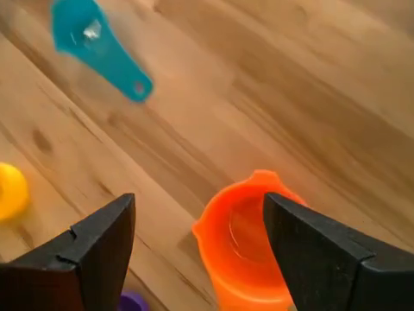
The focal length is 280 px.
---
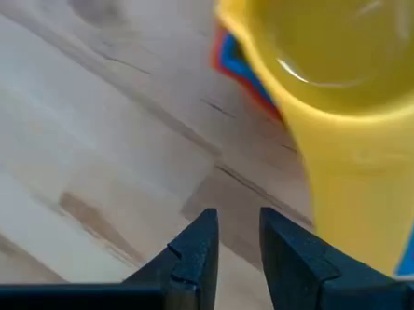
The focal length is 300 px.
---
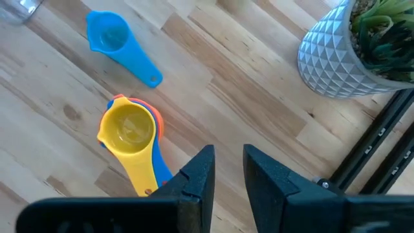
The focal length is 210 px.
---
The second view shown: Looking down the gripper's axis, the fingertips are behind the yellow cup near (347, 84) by 4.2 centimetres.
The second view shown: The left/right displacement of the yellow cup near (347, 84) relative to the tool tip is 4.9 centimetres to the right.
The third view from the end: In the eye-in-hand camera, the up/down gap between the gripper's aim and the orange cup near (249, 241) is 10.3 centimetres down.
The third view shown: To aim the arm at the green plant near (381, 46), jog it 16.5 centimetres to the right and 4.9 centimetres up.
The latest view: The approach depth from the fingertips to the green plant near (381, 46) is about 13.0 centimetres.
